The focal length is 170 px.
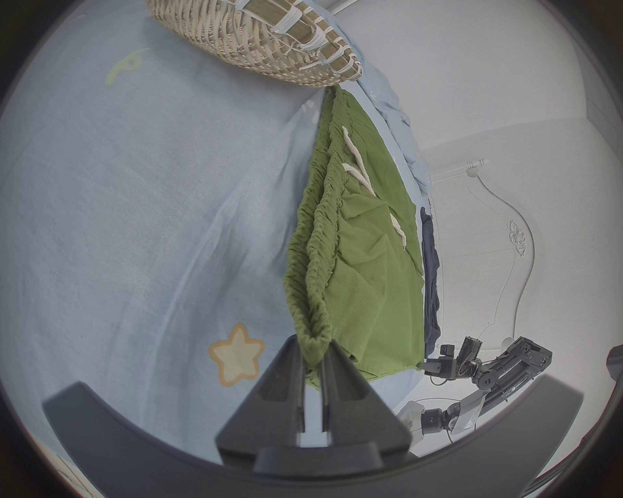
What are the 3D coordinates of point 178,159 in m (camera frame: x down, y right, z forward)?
(-0.052, -0.077, 0.075)

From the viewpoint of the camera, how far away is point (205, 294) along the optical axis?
3.18 inches

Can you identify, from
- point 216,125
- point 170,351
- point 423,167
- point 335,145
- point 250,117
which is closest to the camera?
point 170,351

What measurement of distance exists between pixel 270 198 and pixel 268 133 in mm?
61

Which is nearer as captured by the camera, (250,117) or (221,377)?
(221,377)

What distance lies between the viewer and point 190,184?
0.08m

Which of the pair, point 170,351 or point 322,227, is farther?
point 322,227

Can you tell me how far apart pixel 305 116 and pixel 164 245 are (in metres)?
0.19

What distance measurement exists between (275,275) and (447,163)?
5.992 ft

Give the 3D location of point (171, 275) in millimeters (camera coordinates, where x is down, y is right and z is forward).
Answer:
(13, -71, 69)

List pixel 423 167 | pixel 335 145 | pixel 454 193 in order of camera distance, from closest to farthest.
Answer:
pixel 335 145 → pixel 423 167 → pixel 454 193

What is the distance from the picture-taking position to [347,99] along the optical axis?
0.23 meters

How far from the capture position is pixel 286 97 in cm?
14.2

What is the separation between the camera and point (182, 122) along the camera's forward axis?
0.07m

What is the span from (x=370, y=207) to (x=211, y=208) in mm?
154

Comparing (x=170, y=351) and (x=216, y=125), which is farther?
(x=216, y=125)

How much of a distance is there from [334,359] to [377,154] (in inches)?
10.09

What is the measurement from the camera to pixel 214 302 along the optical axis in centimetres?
8.4

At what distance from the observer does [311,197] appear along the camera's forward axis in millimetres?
125

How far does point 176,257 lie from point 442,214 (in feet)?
4.59

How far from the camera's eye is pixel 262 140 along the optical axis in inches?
4.65

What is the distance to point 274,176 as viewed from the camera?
0.410 ft

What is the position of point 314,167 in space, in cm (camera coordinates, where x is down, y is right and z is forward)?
(-7.2, 0.2, 13.9)
